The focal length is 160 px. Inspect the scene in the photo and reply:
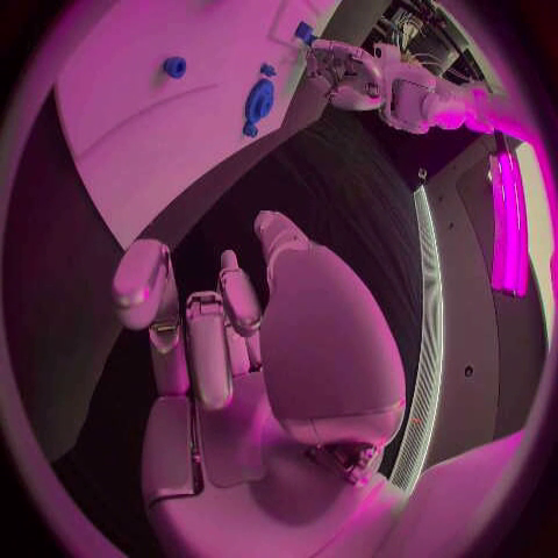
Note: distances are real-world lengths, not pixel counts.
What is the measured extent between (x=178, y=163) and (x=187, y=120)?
0.042m

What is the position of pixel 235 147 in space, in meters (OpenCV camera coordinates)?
(-0.065, -0.174, 0.221)

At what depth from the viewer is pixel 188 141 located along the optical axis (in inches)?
5.16

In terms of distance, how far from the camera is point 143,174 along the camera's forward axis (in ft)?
0.335

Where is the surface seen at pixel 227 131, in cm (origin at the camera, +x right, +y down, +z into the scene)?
(-6.7, -16.5, 17.9)

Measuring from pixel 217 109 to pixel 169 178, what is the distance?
0.085 m

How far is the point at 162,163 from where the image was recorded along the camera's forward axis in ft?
0.381

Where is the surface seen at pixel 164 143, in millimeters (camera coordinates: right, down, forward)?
(-102, -99, 103)

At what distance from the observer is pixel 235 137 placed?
0.668ft

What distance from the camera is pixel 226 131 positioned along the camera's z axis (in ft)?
0.579

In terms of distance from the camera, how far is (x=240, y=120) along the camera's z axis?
0.596 feet

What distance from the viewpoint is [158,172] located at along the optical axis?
119 millimetres

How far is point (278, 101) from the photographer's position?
0.229 metres

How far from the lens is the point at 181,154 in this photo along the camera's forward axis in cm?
13.4
